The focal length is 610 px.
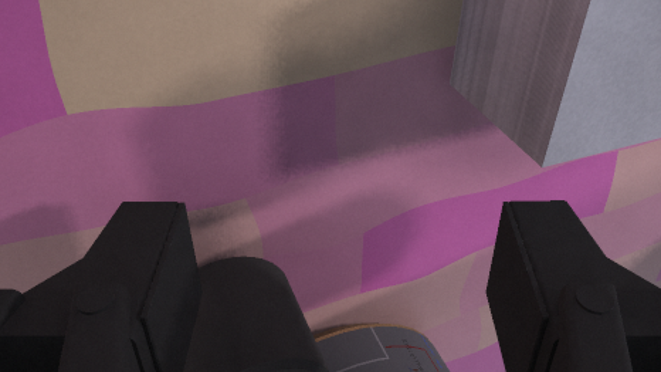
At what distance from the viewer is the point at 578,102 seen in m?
0.094

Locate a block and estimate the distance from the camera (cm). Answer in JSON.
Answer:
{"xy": [617, 29], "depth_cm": 8.8}

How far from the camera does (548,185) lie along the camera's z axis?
0.509ft

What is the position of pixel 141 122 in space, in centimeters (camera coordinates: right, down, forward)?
(-3.2, -1.1, 10.2)

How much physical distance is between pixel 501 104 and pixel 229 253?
0.062m

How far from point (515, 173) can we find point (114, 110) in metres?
0.094

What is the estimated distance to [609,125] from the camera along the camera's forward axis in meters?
0.101

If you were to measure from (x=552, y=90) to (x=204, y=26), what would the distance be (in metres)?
0.055

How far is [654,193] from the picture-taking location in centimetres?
17.7

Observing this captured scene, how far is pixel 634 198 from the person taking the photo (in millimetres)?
175

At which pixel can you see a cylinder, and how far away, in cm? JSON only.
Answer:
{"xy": [251, 349], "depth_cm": 10.9}

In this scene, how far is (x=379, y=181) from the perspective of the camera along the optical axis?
0.430 ft

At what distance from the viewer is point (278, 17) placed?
0.100m

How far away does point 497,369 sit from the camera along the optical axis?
0.206m

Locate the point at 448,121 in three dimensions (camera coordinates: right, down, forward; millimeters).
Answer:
(25, -14, 128)
